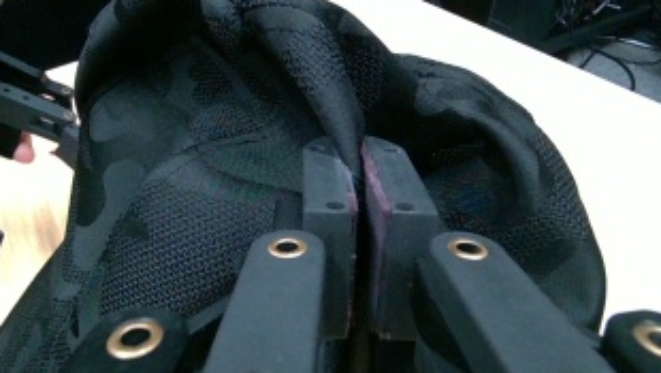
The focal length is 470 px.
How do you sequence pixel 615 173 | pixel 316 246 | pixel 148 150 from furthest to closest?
pixel 615 173
pixel 148 150
pixel 316 246

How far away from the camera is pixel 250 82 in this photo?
0.109 meters

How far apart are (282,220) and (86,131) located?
0.073 m

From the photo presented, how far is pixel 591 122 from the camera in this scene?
0.419m

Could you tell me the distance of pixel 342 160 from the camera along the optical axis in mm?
97

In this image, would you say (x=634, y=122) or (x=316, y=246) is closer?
(x=316, y=246)

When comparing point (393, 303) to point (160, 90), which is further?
point (160, 90)

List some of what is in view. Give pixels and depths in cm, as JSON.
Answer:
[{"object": "cap", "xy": [214, 150], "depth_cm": 9.9}]

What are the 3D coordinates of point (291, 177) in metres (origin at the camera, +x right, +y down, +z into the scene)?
(-0.008, -0.002, 0.096)

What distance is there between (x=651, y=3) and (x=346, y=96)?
7.227 ft

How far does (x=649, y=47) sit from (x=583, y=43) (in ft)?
0.801

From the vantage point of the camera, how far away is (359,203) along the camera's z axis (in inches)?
3.69

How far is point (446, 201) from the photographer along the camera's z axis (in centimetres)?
10.6

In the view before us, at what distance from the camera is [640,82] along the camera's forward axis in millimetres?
1625

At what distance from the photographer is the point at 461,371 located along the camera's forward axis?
63 millimetres

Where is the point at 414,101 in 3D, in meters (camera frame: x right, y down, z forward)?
(0.021, -0.022, 0.117)

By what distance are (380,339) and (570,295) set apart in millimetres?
41

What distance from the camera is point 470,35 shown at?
536mm
